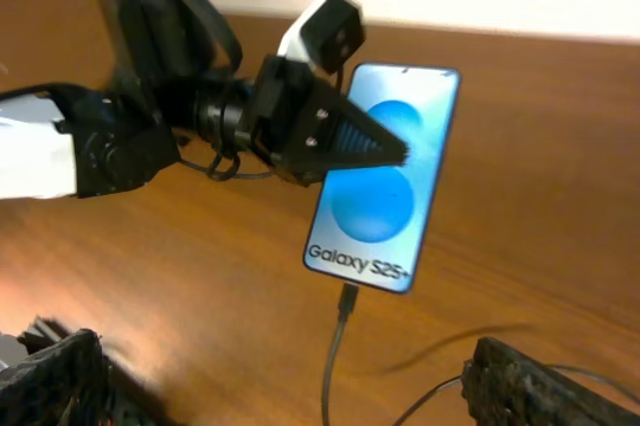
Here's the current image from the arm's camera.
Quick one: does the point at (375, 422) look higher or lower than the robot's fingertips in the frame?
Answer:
The point at (375, 422) is lower in the frame.
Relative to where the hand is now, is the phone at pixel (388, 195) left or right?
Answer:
The phone at pixel (388, 195)? right.
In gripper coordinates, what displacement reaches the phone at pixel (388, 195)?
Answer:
Shift 2.6 inches to the right, 1.1 inches down and 6.7 inches forward.
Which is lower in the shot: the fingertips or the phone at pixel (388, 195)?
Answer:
The fingertips are lower in the shot.
